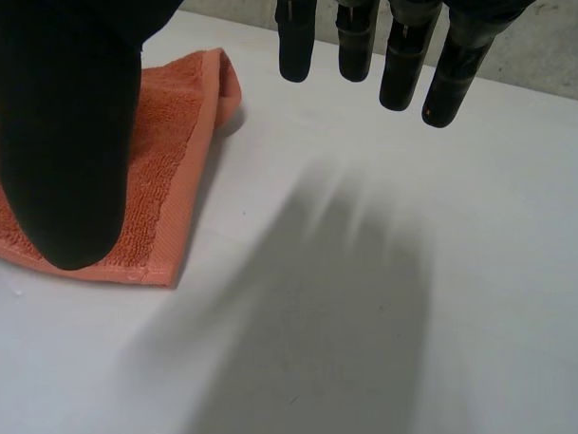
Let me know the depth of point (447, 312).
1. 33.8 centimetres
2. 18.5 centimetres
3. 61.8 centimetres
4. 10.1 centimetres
2
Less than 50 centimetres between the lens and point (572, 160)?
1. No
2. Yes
2
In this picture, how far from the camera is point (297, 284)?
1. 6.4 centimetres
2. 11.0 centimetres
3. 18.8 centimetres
3
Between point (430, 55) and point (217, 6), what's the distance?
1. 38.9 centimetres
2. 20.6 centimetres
1
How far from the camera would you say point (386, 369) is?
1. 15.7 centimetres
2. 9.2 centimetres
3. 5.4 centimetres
1
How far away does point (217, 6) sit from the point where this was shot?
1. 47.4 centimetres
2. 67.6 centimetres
2
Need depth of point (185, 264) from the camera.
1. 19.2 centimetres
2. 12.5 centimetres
1
